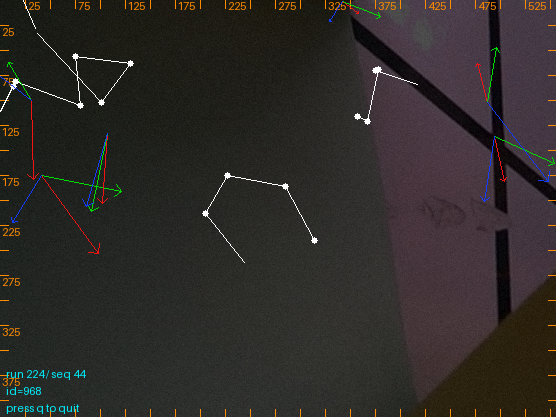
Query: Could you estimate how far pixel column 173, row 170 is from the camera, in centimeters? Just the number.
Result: 6.4
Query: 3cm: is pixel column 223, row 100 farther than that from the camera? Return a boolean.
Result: true
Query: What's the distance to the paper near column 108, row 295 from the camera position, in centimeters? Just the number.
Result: 5.6
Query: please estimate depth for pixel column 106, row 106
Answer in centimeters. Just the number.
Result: 6.2
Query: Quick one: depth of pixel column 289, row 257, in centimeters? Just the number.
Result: 7.0
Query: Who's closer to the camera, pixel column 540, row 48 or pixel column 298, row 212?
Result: pixel column 298, row 212
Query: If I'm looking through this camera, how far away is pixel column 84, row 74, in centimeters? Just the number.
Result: 6.1
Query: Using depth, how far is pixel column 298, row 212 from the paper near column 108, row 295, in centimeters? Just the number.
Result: 2.5
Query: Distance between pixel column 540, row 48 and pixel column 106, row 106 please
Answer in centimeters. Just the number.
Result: 11.3
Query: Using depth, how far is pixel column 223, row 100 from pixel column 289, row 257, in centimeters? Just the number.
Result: 1.9
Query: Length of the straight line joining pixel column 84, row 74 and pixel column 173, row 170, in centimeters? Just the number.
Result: 1.2
